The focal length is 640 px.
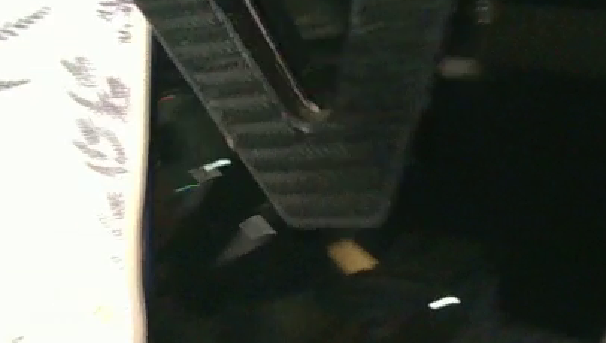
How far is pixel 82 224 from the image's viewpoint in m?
0.223

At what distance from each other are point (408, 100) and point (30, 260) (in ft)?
0.593

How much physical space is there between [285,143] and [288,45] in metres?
0.013

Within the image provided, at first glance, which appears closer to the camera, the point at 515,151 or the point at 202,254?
the point at 515,151

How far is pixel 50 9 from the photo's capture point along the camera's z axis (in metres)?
0.236

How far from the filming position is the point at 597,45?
0.230ft

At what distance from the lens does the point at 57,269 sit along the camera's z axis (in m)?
0.218

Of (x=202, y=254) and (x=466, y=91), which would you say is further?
(x=202, y=254)

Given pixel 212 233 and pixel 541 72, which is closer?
pixel 541 72

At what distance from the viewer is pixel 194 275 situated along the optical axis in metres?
0.100

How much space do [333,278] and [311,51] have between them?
32mm

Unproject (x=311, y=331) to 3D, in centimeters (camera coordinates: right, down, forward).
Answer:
(0.1, 2.4, 9.5)

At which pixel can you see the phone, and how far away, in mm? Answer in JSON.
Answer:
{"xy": [442, 291], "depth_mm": 87}

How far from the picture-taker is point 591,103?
0.238 feet

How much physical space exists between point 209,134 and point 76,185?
0.150m

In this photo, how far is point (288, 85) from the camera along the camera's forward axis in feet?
0.264

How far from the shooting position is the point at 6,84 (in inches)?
8.94

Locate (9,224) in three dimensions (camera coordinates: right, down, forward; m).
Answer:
(-0.098, 0.018, 0.218)
